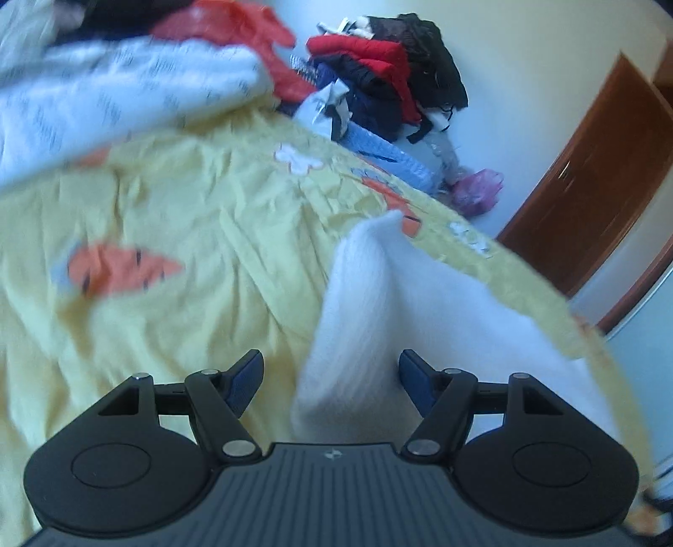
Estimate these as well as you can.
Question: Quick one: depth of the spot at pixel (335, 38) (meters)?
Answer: 1.236 m.

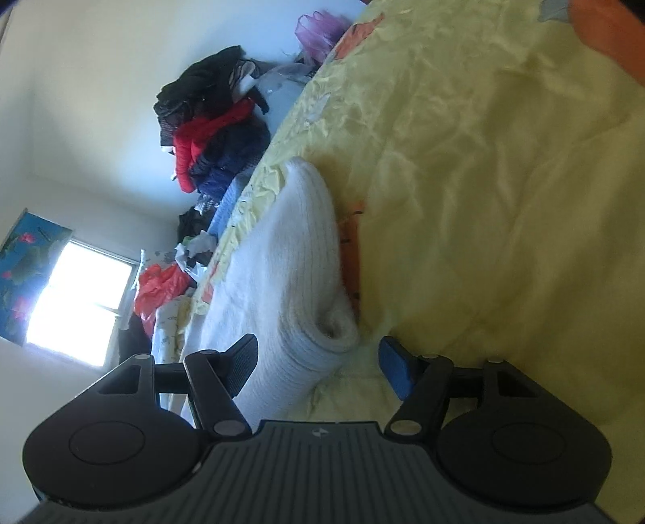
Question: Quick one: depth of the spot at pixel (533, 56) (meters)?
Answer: 0.098 m.

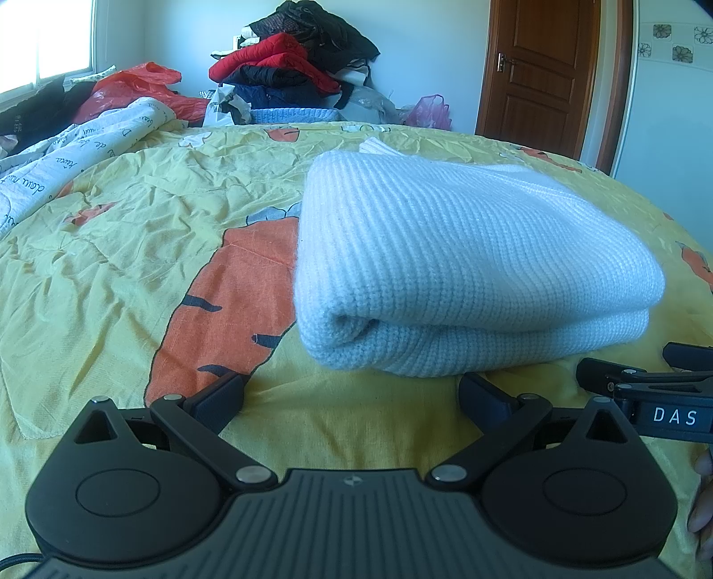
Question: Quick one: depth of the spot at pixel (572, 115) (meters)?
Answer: 1.784 m.

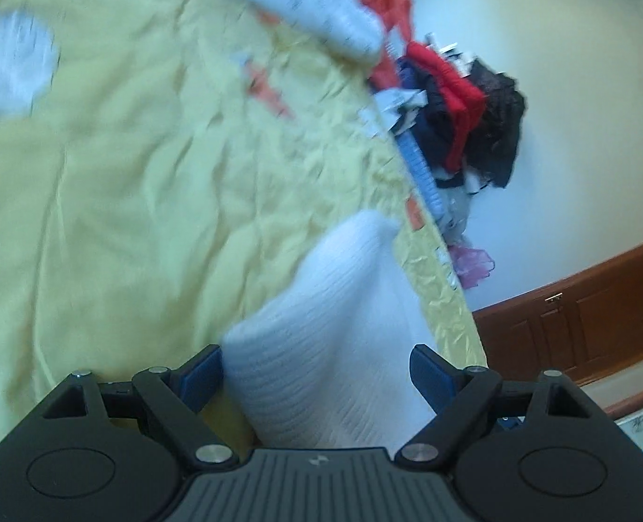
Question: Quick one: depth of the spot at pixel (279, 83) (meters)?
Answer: 0.305 m.

